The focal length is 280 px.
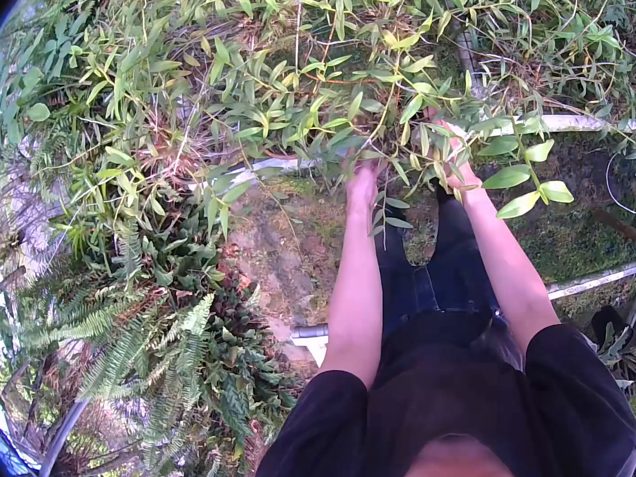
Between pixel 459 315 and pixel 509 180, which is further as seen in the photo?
pixel 459 315

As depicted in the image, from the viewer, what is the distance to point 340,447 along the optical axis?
0.686 ft

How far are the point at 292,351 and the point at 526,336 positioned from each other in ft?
5.272

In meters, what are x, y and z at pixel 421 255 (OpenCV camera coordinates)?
(0.516, 0.085, 1.324)

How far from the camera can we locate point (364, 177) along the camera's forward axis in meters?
0.496

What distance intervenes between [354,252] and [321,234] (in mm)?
902

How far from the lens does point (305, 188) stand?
129.9 centimetres

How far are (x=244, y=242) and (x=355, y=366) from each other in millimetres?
1191

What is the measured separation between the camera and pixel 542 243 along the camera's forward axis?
121.1 cm

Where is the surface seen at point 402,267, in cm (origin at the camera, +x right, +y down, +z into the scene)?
(19.4, 6.8, 61.7)

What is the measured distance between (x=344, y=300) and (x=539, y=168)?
123.0cm

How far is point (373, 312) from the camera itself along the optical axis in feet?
1.359

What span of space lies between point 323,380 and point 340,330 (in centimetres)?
8.9

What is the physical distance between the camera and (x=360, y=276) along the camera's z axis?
0.444 meters

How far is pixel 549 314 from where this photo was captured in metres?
0.290

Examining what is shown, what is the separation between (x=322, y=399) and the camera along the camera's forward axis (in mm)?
281

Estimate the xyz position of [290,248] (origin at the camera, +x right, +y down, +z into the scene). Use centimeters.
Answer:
(-14.3, 5.2, 142.8)

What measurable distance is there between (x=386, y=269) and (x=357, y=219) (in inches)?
7.42

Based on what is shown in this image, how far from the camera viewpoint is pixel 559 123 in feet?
1.509
